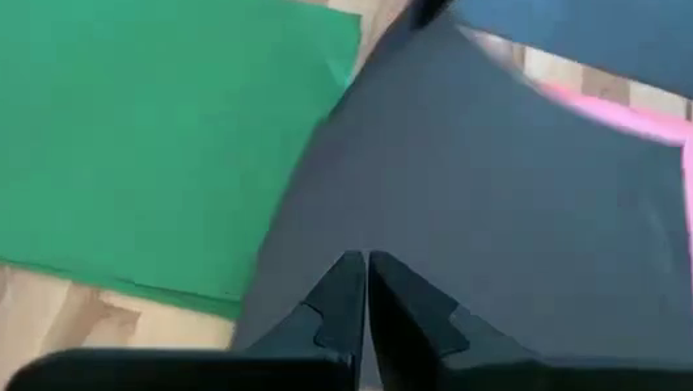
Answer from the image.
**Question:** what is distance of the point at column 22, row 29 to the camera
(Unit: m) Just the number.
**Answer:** 0.275

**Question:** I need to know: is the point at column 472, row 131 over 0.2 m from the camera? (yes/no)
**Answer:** yes

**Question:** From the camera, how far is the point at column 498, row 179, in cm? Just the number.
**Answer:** 30.2

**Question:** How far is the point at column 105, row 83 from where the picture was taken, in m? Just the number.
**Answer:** 0.273

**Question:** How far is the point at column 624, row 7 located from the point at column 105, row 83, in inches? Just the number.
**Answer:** 17.1

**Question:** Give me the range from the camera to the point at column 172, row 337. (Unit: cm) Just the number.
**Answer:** 23.1

